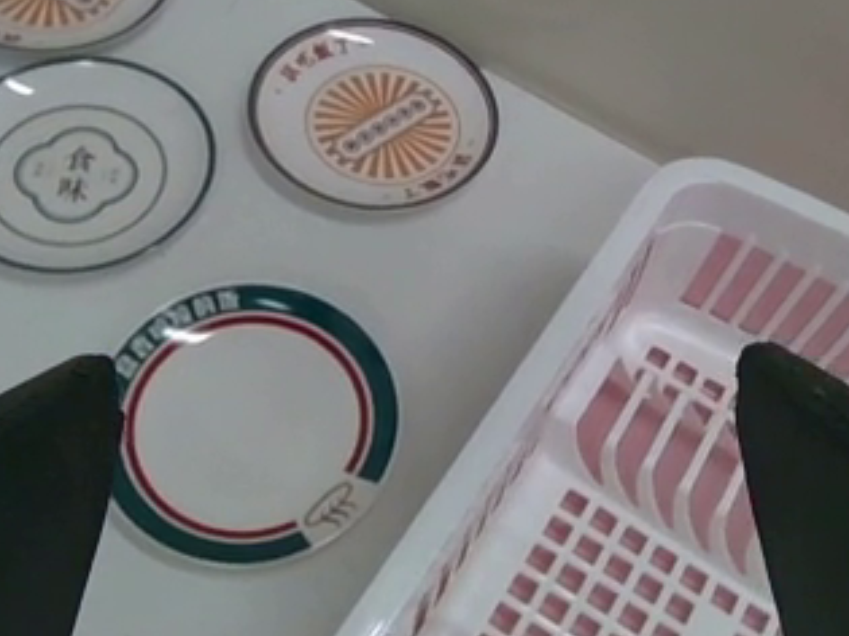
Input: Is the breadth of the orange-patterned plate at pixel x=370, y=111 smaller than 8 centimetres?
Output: No
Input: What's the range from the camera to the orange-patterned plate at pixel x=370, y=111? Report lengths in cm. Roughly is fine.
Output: Close to 77 centimetres.
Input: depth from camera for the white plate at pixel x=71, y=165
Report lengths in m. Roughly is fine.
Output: Depth: 0.71 metres.
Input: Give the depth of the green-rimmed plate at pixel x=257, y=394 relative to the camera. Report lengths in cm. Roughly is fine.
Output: Roughly 64 centimetres from the viewpoint.
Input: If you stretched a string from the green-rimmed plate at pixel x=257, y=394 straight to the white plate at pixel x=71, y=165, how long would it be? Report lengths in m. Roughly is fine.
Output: That's roughly 0.21 metres.
